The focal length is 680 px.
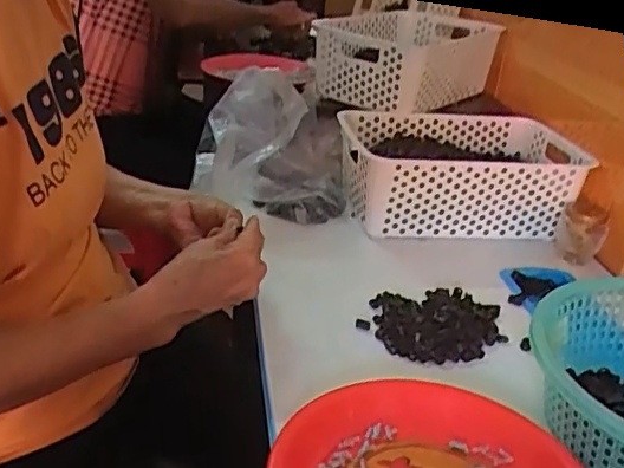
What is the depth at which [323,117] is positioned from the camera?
98.9cm

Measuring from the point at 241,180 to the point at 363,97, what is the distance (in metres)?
0.220

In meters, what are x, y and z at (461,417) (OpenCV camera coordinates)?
(0.121, 0.149, 0.561)

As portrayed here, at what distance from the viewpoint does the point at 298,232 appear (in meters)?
0.820

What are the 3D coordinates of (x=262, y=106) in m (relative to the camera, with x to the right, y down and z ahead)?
(-0.061, -0.159, 0.851)

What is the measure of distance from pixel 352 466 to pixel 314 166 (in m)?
0.570

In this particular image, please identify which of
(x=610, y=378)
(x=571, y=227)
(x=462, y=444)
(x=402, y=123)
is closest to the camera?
(x=462, y=444)

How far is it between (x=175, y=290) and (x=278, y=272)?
19.5cm

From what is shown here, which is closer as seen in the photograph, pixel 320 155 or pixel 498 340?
pixel 498 340

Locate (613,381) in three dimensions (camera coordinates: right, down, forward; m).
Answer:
(0.266, 0.130, 0.617)

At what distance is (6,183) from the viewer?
528 millimetres

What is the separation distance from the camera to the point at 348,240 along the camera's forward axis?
0.837 meters

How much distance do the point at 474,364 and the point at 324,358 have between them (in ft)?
0.459

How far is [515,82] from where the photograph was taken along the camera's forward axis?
1128 millimetres

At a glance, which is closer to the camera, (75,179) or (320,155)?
(75,179)

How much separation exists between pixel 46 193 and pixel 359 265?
0.381m

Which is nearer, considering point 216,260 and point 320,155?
point 216,260

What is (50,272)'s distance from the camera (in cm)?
57.3

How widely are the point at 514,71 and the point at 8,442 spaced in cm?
90.7

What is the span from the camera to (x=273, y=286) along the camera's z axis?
71.6 centimetres

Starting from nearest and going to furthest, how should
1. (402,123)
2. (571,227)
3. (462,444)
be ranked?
(462,444) → (571,227) → (402,123)

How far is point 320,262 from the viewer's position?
31.10 inches

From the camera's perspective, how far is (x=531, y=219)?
2.785ft
